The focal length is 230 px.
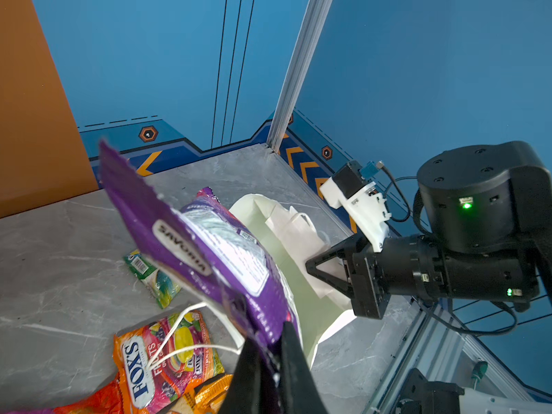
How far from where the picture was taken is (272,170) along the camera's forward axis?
0.804m

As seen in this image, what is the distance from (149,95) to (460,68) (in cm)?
66.3

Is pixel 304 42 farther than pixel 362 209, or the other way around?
pixel 304 42

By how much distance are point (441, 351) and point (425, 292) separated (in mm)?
519

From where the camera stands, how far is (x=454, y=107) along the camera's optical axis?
1.655 ft

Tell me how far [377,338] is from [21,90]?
0.832 meters

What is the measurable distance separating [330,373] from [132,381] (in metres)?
0.360

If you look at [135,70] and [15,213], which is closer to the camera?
[135,70]

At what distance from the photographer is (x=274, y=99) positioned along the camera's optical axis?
794 mm

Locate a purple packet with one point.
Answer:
[199, 251]

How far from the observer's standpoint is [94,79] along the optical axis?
0.428m

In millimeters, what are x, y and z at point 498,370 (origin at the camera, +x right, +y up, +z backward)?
(557, -380, -597)

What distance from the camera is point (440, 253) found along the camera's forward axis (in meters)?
0.215

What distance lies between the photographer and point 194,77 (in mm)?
556

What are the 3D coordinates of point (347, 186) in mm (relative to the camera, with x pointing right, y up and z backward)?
(78, 21, -255)

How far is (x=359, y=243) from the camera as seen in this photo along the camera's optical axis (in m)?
0.263

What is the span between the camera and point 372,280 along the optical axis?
8.94 inches

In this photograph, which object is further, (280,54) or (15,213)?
(280,54)
